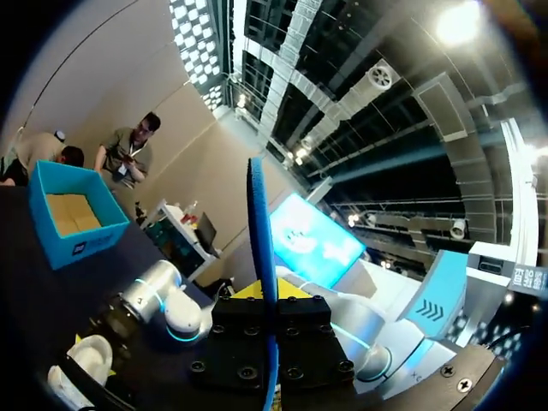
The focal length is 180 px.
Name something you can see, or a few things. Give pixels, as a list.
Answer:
- insole [260,232]

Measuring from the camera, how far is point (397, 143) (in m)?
3.634

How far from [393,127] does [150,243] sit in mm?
5044

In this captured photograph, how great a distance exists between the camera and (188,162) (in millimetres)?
2322

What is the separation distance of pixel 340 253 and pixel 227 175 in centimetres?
169.1

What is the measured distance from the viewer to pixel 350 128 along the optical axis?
15.100 ft

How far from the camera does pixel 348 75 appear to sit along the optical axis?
3.101m

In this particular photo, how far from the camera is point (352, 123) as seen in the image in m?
4.411

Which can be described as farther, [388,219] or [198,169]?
[388,219]

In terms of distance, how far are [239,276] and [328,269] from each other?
109.1 cm

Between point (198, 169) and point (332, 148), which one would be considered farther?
point (332, 148)

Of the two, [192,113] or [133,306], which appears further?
[192,113]

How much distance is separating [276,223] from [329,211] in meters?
6.547

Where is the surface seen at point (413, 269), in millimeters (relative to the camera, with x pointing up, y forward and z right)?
(-2530, 5678, 5980)

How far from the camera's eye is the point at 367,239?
286.17 inches

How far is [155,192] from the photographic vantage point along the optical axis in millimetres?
2245

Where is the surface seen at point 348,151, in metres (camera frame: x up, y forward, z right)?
(1.936, 5.395, 2.493)

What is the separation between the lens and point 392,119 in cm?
330.0
